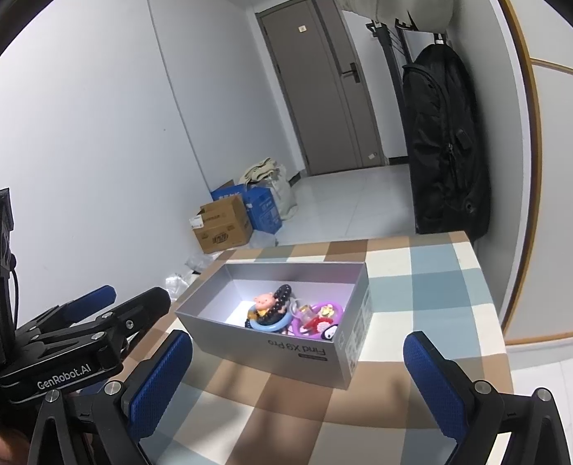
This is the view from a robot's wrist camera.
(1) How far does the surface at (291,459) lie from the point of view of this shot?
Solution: approximately 0.13 m
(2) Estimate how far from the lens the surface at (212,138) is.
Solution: approximately 1.55 m
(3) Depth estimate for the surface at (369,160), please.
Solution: approximately 2.41 m
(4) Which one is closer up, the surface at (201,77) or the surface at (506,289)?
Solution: the surface at (506,289)
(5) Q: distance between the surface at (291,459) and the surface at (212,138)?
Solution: approximately 1.70 m
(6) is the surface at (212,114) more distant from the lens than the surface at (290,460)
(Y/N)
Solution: Y
